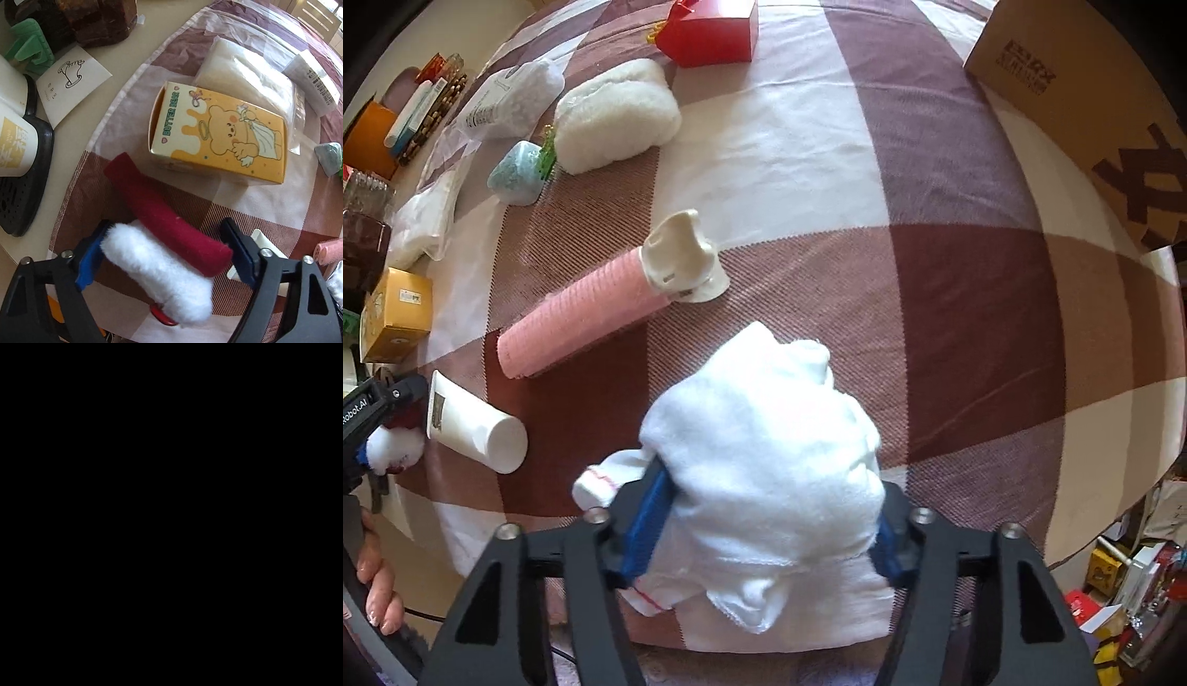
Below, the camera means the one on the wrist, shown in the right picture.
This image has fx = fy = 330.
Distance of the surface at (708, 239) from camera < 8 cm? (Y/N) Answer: N
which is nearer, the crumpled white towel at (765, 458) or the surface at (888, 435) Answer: the crumpled white towel at (765, 458)
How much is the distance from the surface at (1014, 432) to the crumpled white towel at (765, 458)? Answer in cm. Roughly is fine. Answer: 12 cm
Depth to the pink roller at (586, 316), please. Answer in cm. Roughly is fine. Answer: 10 cm
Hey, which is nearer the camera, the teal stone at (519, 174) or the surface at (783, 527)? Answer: the surface at (783, 527)
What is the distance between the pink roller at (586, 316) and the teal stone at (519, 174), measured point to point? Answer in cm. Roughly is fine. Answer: 11 cm
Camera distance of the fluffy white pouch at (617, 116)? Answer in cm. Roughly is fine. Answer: 10 cm
